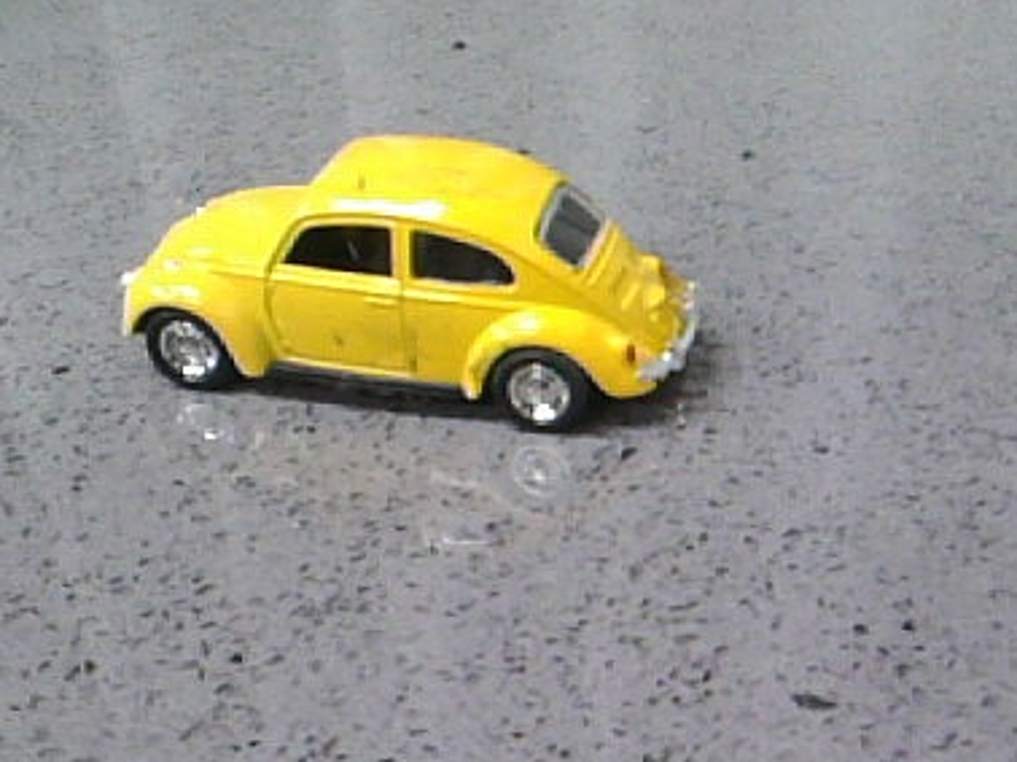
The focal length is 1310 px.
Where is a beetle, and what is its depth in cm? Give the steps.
Position in the image: (412, 278)
Endpoints: (156, 244), (698, 307)
Apparent size = √((698 - 156)² + (307 - 244)²) = 546 px
Physical size ≈ 10.5 cm
Distance = focal length · physical size / apparent size = 1310 · 10.5 / 546 = 25.2 cm
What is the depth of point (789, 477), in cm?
23.5
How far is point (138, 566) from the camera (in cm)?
21.4
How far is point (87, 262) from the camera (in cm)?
30.0
